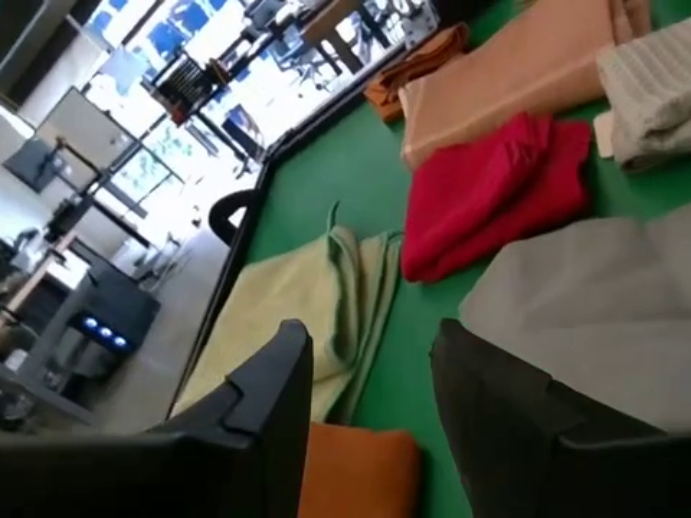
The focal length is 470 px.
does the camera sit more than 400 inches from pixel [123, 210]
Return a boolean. False
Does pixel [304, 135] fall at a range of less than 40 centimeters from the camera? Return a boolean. False
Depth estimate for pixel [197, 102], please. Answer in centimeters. Approximately 405.5 centimeters
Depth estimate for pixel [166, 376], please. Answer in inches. Approximately 120.5 inches
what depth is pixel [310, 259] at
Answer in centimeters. Approximately 45.4 centimeters
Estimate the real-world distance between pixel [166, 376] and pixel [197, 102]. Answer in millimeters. Approximately 2381 millimeters
